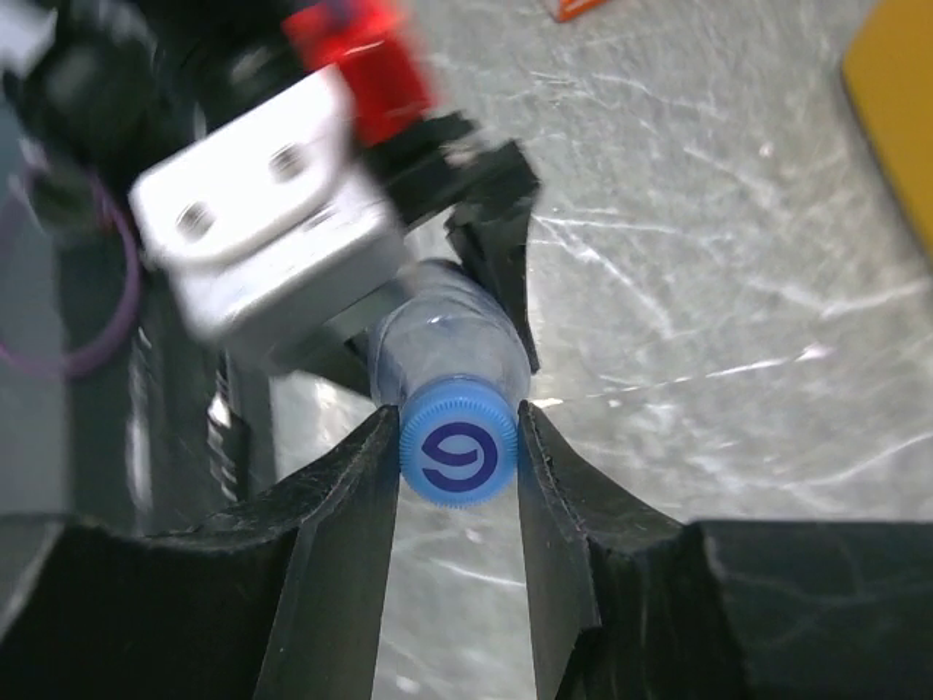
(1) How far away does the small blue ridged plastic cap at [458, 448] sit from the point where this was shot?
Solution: 0.139 m
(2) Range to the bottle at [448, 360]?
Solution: 0.157 m
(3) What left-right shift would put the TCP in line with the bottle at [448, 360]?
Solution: Left by 0.003 m
